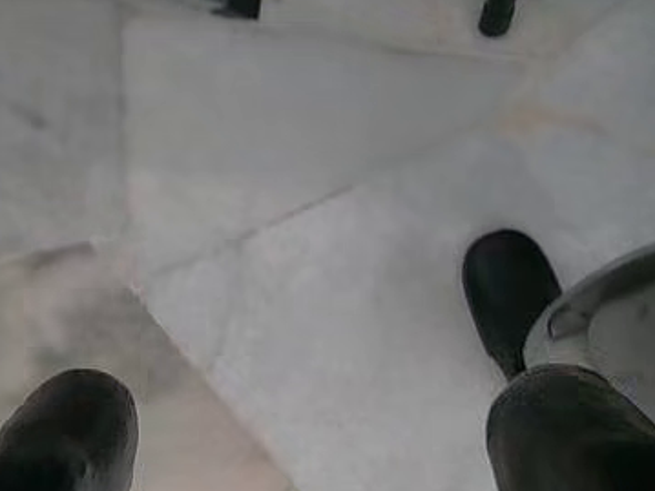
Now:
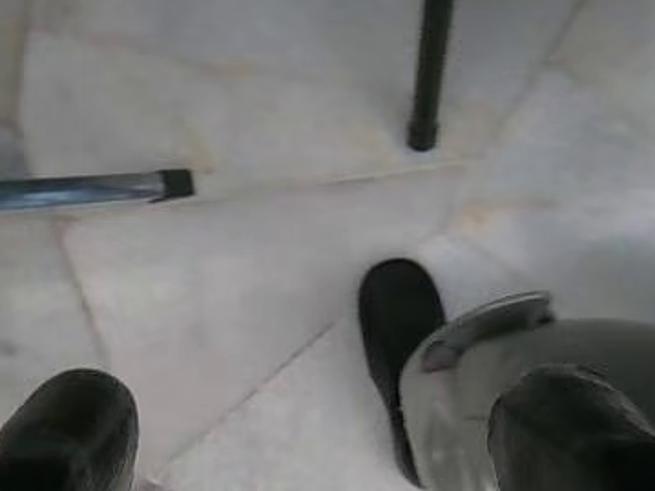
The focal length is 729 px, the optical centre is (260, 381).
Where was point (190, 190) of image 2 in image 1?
[255, 14]
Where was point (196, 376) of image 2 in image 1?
[204, 201]
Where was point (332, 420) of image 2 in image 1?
[320, 284]
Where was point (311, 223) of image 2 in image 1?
[360, 81]
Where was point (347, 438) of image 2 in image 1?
[329, 306]
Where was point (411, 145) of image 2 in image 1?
[481, 27]
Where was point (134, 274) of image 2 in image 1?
[176, 82]
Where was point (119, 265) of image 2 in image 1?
[165, 69]
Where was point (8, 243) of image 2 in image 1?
[67, 17]
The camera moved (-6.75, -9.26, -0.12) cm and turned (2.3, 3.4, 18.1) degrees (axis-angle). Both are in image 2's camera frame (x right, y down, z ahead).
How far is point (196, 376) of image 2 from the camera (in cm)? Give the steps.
Match in image 1: (204, 201)
Lens distortion: small
Without the rotation = (204, 201) rotated by (-2.3, -3.4, -18.1) degrees = (113, 263)
Disparity in y = 263 - 376 = -113 px
Pixels from centre = 263 - 381 = -118 px
Depth = (focal length · move down - pixels from centre · move ahead) / disparity = (729 · (-9.26) - (-118) · (-0.12)) / (-113) = (-6750.54 - 14.16) / (-113) = -6764.7 / (-113) = 59.9 cm
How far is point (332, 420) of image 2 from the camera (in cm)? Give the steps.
Match in image 1: (320, 284)
Lens distortion: small
Without the rotation = (320, 284) rotated by (-2.3, -3.4, -18.1) degrees = (249, 306)
Disparity in y = 306 - 420 = -114 px
Pixels from centre = 306 - 381 = -75 px
Depth = (focal length · move down - pixels from centre · move ahead) / disparity = (729 · (-9.26) - (-75) · (-0.12)) / (-114) = (-6750.54 - 9) / (-114) = -6759.54 / (-114) = 59.3 cm
